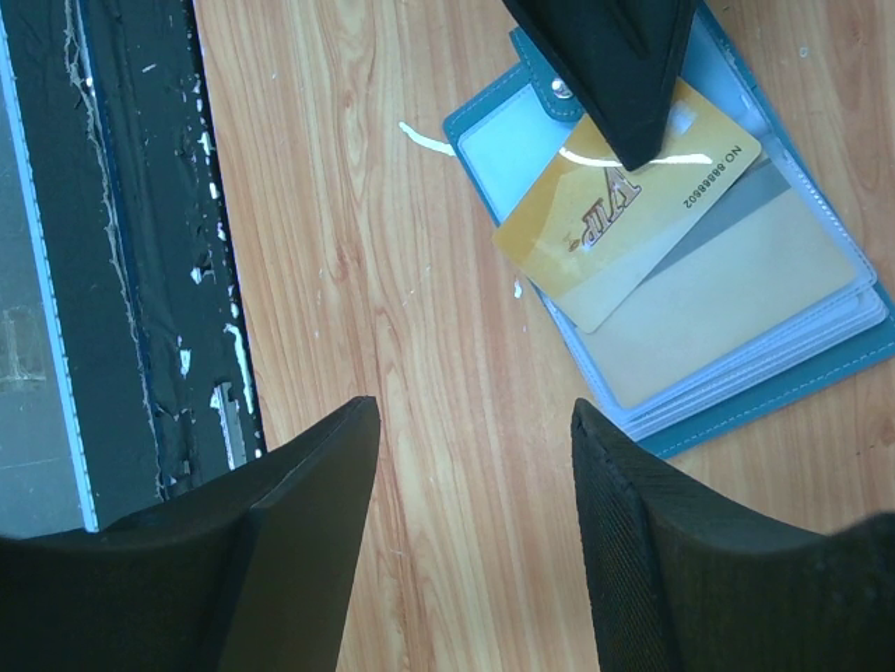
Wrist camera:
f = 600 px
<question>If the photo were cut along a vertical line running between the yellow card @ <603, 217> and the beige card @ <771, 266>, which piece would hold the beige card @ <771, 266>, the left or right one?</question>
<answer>right</answer>
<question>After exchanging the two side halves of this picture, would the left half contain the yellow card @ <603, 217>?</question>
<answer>yes</answer>
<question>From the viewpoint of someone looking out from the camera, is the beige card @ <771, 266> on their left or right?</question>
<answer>right</answer>
